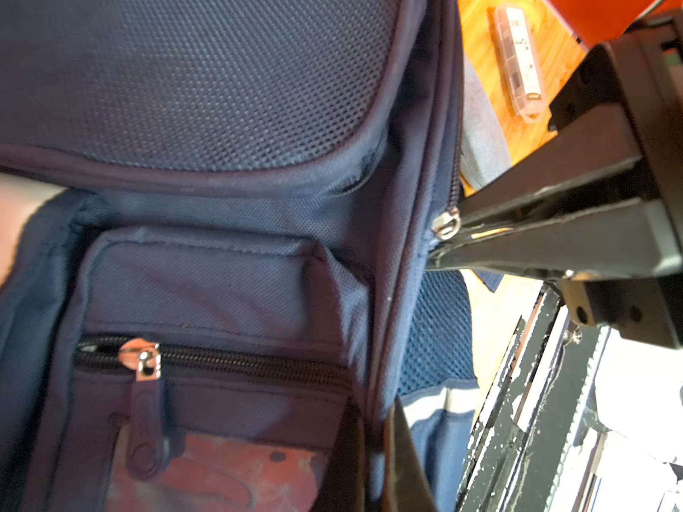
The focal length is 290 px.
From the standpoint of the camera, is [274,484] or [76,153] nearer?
[76,153]

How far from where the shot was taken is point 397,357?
0.267 feet

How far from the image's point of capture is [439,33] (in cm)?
8.9

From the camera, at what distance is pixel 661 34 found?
7.6 centimetres

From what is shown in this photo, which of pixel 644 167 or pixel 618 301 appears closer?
pixel 644 167

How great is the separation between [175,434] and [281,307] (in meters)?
0.054

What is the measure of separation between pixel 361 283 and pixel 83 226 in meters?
0.093

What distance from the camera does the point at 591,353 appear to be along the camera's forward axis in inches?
12.75

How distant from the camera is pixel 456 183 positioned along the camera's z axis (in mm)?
89

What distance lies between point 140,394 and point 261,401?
0.037 m

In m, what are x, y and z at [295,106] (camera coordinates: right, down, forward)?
(-0.012, -0.038, 0.078)

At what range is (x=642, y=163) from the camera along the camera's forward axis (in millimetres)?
76

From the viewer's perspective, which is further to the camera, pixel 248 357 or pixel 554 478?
pixel 554 478

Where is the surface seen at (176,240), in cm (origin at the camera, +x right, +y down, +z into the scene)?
(-5.3, -0.5, 9.9)

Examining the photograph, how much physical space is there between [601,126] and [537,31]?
16.41 inches

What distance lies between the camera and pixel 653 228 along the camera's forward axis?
72 millimetres

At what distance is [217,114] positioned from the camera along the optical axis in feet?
0.260

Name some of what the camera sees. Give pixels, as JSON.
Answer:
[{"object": "little clear packet", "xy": [516, 62]}]
